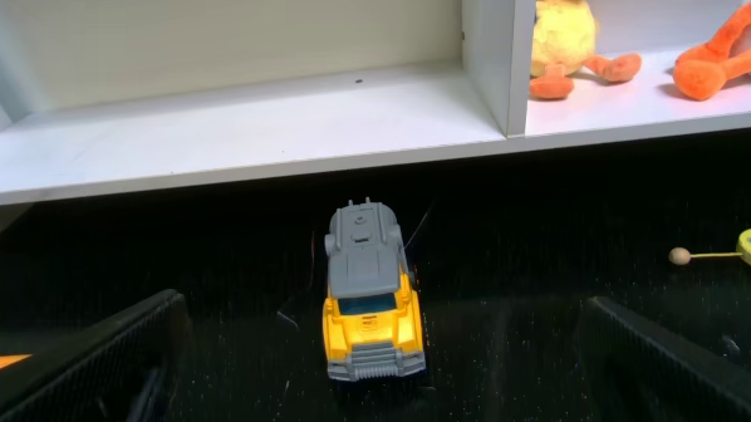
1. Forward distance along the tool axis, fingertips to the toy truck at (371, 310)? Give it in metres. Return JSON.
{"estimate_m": 0.108}
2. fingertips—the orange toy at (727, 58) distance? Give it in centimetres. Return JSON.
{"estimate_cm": 37.6}
